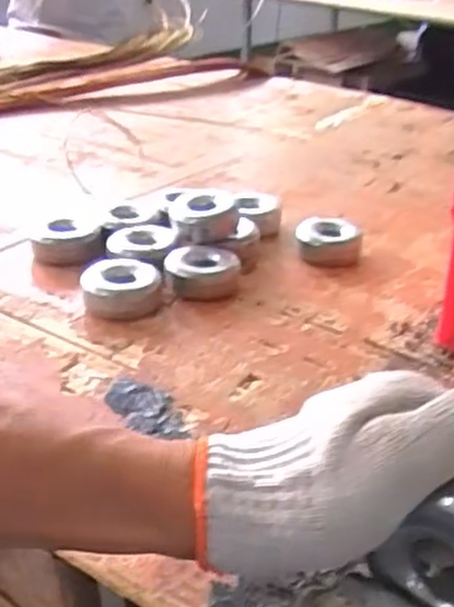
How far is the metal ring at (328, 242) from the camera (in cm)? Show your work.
Opposite edges: (295, 242), (362, 242)
Physical span: about 7.6 cm
Span in the image = 362 - 295 = 67 px
Focal length: about 750 px
Depth = focal length * physical span / span in the image = 750 * 7.6 / 67 = 85.1 cm
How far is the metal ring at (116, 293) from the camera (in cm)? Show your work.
Opposite edges: (80, 289), (163, 289)
Physical span: about 8.1 cm
Span in the image = 163 - 80 = 83 px
Depth = focal length * physical span / span in the image = 750 * 8.1 / 83 = 73.2 cm
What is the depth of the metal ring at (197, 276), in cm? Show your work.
Opposite edges: (164, 273), (241, 273)
Physical span: about 7.9 cm
Span in the image = 241 - 164 = 77 px
Depth = focal length * physical span / span in the image = 750 * 7.9 / 77 = 76.9 cm
